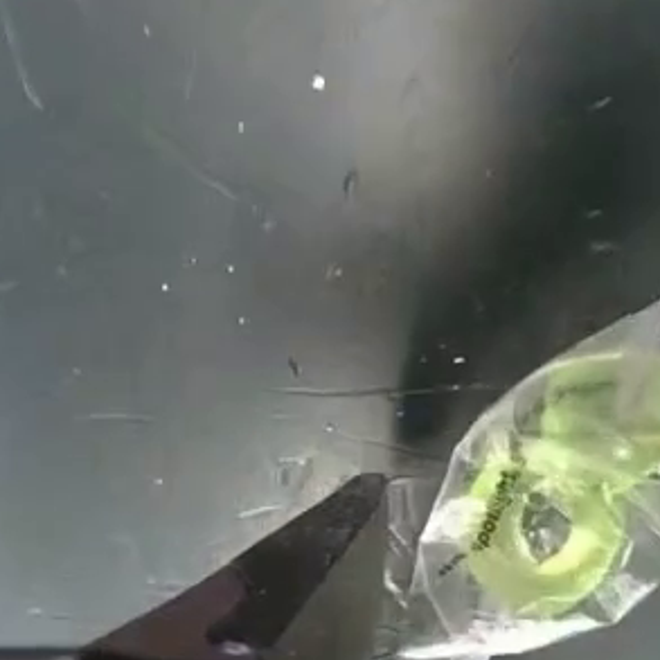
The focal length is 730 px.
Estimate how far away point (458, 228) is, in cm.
10.4
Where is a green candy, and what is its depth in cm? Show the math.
Pixel: (566, 501)
Edges: (505, 394), (650, 592)
Span in the image = sqrt((650 - 505)^2 + (592 - 394)^2) = 245 px
Physical span: about 3.5 cm
Depth = focal length * physical span / span in the image = 730 * 3.5 / 245 = 10.4 cm
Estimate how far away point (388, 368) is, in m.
0.115
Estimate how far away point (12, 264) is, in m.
0.116
